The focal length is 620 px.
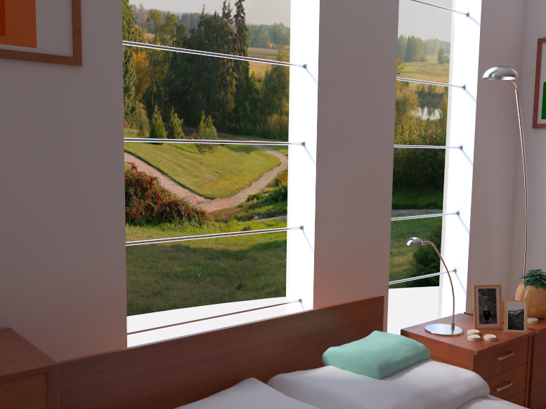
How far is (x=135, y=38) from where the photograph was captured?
438 cm

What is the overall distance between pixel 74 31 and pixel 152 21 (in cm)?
255

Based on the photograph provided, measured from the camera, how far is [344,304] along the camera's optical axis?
2.53 meters

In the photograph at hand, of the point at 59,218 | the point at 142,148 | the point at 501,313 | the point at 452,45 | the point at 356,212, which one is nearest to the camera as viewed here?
the point at 59,218

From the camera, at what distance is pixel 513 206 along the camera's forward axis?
3.76 meters

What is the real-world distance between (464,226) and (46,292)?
236 cm

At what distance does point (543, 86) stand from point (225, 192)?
2.37 m

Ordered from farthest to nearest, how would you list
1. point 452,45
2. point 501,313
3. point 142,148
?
point 142,148
point 452,45
point 501,313

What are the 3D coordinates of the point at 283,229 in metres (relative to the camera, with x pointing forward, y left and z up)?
(2.73, -0.05, -0.11)

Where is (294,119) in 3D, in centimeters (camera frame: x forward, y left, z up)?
(281, -10, 38)

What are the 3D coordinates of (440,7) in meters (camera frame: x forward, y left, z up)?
(3.29, -0.89, 1.04)

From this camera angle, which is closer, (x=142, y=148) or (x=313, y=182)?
(x=313, y=182)

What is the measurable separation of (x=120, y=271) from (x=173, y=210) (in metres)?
2.47

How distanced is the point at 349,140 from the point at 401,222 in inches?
109

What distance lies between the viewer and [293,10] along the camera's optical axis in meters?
2.78

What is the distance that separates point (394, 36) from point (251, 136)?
2.09m

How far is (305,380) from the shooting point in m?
2.14

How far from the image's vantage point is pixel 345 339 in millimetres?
2550

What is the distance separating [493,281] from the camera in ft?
12.1

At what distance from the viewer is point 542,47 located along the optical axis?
359 centimetres

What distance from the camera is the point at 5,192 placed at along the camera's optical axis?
6.30 ft

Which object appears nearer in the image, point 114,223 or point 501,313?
point 114,223

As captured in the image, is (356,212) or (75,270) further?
(356,212)
